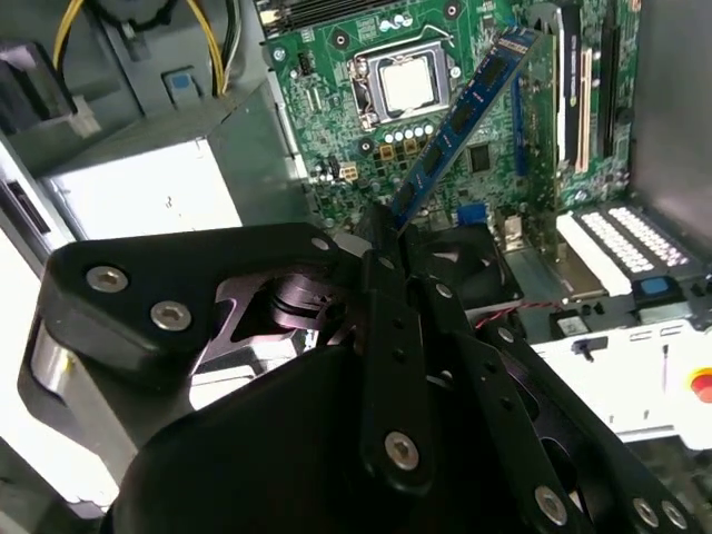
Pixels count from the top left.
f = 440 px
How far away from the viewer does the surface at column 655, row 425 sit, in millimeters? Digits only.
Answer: 512
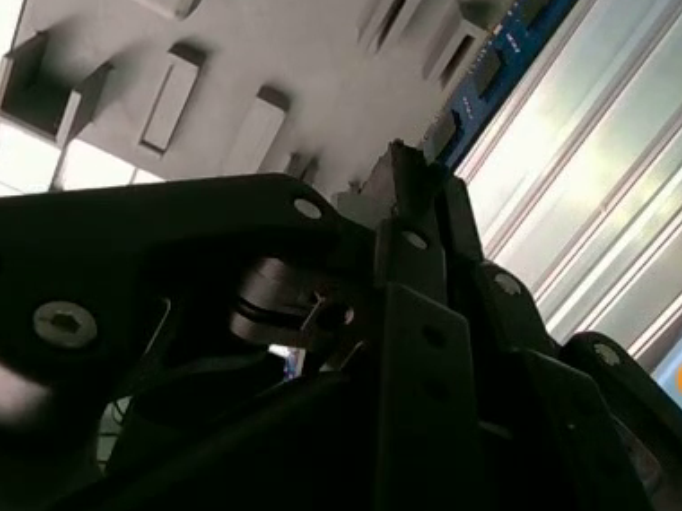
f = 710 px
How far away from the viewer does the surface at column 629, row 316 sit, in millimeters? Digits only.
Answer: 429
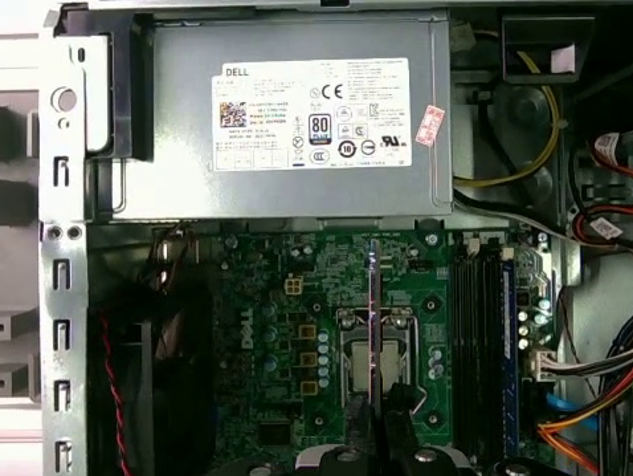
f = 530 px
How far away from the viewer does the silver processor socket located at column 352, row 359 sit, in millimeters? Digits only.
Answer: 341
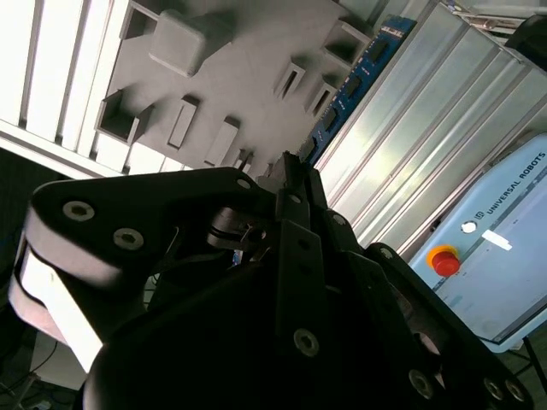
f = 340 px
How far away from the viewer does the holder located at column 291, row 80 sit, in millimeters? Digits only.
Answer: 322
